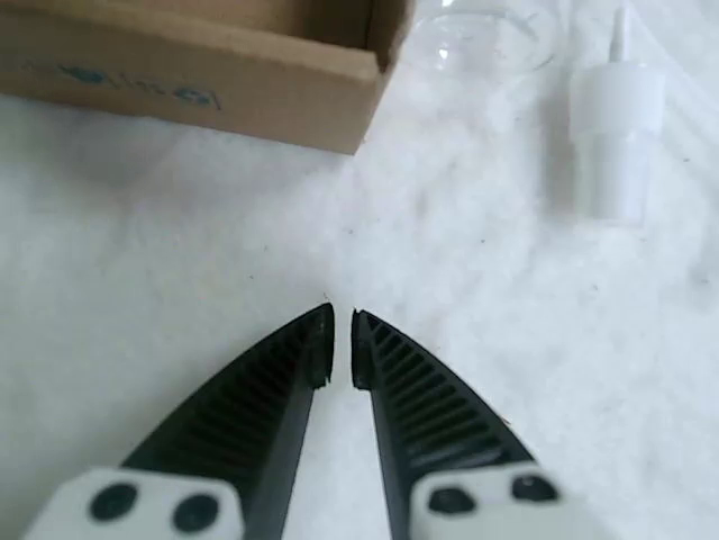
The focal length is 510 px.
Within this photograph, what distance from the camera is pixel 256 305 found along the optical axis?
0.142 meters

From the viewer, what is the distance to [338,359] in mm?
143

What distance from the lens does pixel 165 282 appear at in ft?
0.457

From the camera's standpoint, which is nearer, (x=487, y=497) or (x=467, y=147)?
(x=487, y=497)

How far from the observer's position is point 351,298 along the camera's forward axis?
0.474ft

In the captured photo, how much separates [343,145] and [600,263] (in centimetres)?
8.4

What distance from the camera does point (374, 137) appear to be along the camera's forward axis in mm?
147

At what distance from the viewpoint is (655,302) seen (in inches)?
6.08

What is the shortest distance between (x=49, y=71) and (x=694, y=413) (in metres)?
0.196

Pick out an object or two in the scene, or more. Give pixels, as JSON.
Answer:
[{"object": "clear bottle", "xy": [483, 29]}]

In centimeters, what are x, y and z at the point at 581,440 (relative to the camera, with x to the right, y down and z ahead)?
(6.2, 5.0, 15.0)

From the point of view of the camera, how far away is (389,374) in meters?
0.110

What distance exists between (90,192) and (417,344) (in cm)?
9.7

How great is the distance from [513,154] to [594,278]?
4.4 cm

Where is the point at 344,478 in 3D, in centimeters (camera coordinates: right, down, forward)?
(-0.8, 5.8, 14.1)

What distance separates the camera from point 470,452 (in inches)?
3.45

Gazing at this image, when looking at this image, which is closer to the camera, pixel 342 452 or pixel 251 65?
pixel 251 65

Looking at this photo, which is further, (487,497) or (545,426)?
(545,426)
